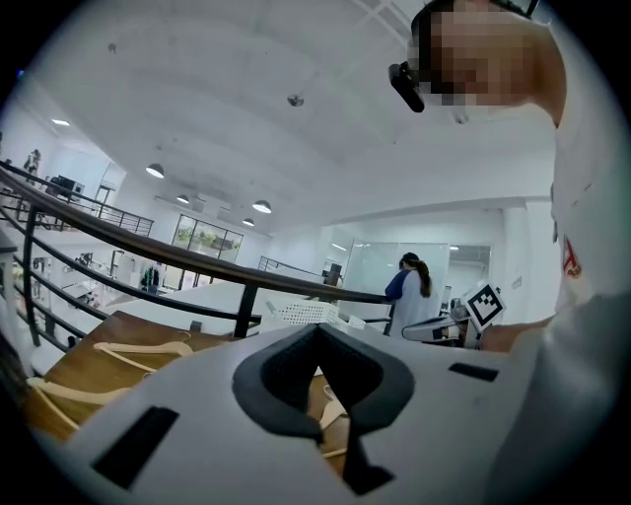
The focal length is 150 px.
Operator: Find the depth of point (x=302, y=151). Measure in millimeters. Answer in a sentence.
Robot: The z-distance from the camera to point (x=302, y=151) is 3158 millimeters.
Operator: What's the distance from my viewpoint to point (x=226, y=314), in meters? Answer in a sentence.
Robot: The camera is separated from point (x=226, y=314) by 0.589 meters.
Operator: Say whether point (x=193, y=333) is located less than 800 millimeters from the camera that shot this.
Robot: Yes
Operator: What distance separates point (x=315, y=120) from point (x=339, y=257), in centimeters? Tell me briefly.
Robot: Straight-line distance, point (x=315, y=120) to point (x=339, y=257): 374.3 centimeters.
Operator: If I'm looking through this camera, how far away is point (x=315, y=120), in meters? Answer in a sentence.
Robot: The camera sees point (x=315, y=120) at a depth of 2.275 meters.
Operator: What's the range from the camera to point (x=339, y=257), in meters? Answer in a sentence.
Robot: The camera sees point (x=339, y=257) at a depth of 4.791 meters.
